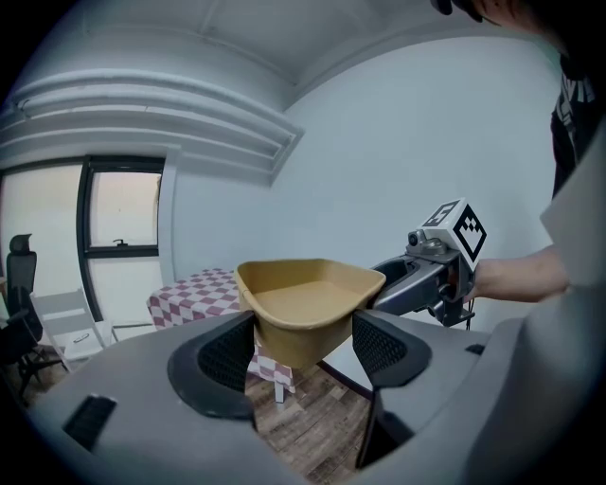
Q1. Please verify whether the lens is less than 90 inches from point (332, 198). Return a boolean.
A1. true

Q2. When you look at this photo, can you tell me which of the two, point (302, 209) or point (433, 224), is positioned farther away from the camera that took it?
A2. point (302, 209)

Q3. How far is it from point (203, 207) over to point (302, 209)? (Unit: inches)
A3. 35.3

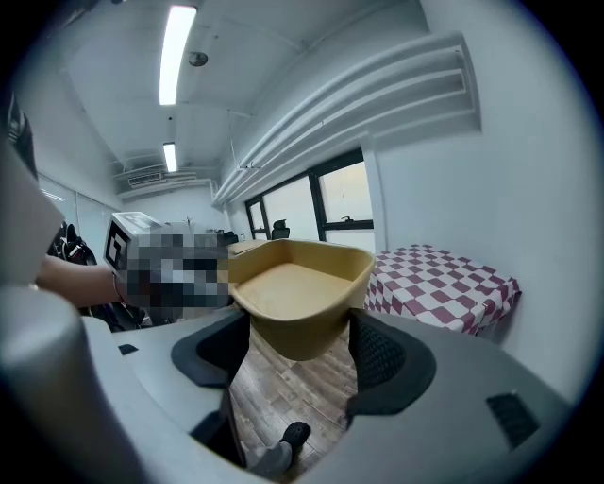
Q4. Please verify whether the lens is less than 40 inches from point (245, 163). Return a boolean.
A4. false

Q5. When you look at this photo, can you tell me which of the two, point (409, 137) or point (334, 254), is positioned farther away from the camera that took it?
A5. point (409, 137)

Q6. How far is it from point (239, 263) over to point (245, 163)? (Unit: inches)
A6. 84.5

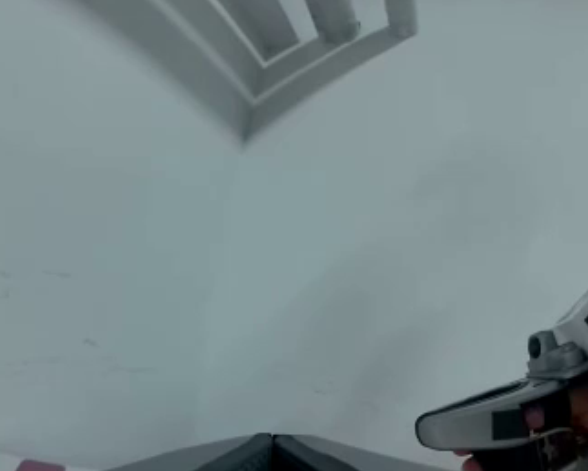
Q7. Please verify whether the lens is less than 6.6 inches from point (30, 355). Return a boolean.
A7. false

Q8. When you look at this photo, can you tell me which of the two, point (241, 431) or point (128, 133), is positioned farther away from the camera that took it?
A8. point (241, 431)

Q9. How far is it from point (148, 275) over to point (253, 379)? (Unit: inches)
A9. 16.4

